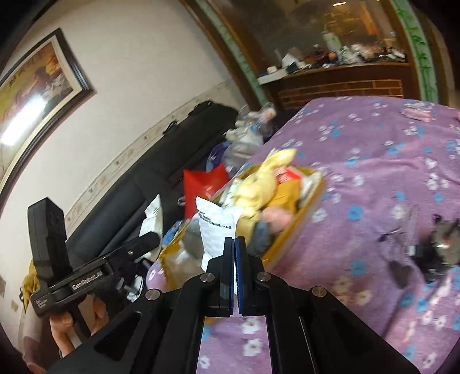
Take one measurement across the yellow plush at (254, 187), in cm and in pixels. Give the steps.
Actual size ≈ 4.9 cm
Endpoints: (242, 181), (272, 197)
Size in the image = √((272 - 242)² + (197 - 181)²) = 34 px
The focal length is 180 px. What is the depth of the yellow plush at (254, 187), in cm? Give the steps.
Depth = focal length · actual size / size in the image = 180 · 4.9 / 34 = 25.9 cm
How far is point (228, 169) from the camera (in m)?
1.090
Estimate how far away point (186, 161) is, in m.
1.201
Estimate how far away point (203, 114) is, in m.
1.299
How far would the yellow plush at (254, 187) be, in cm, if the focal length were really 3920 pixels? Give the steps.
Depth = focal length · actual size / size in the image = 3920 · 4.9 / 34 = 564.9 cm
